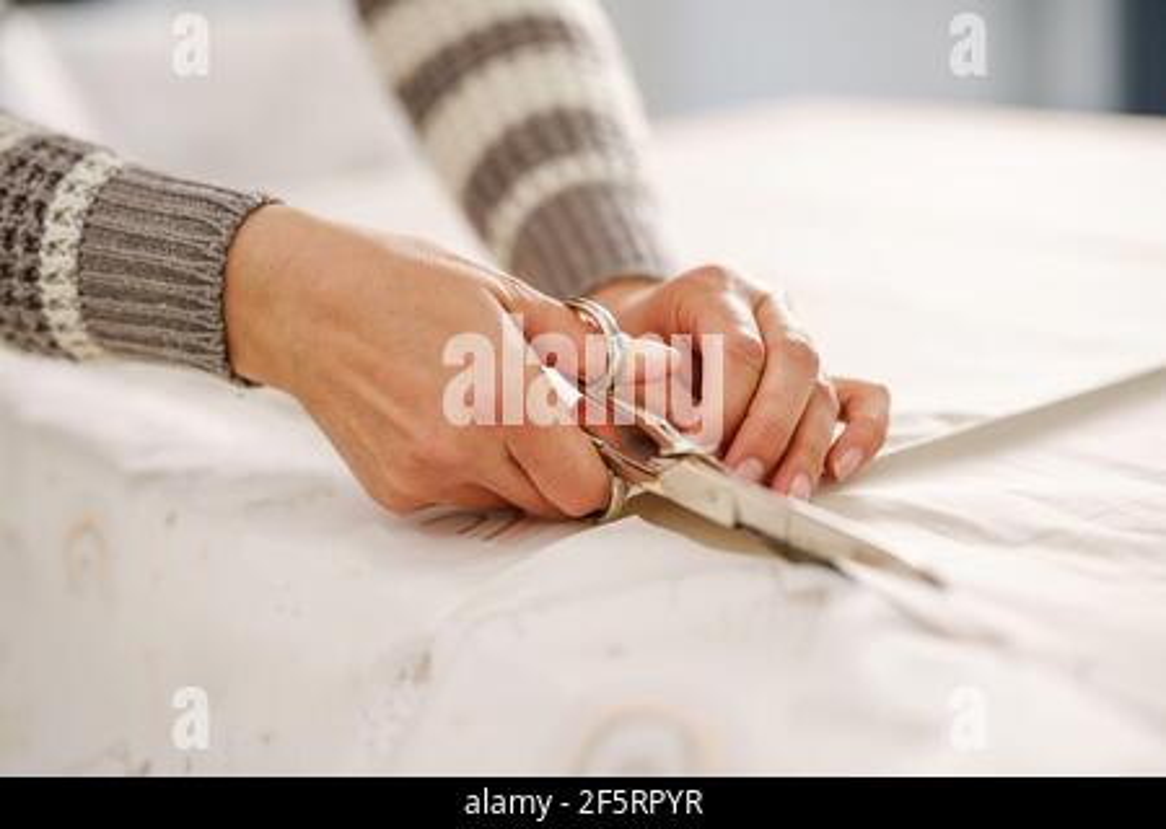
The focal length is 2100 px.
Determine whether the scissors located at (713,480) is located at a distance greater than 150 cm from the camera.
No.

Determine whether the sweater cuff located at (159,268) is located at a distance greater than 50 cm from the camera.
Yes.

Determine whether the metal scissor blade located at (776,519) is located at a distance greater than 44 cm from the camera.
Yes.

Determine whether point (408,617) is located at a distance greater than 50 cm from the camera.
Yes.

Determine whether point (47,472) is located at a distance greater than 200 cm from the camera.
No.

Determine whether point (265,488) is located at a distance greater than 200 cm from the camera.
No.

